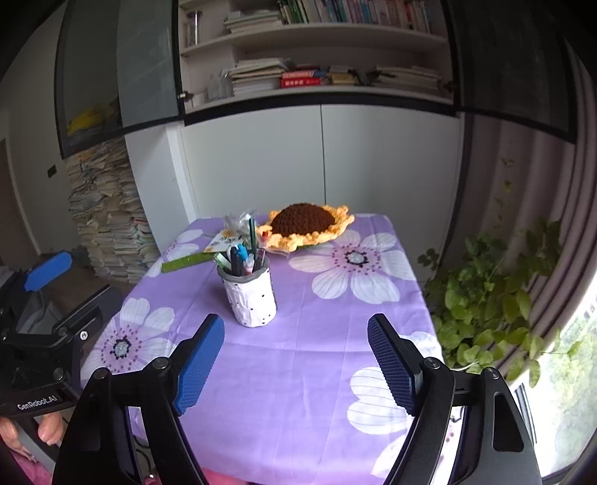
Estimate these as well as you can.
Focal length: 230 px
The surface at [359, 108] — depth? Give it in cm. 61.9
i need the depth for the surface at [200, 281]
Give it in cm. 43.1
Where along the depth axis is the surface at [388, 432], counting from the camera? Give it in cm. 18.4
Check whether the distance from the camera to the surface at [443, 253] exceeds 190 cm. no
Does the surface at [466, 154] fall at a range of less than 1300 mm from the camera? yes
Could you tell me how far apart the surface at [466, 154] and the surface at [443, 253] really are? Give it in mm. 464
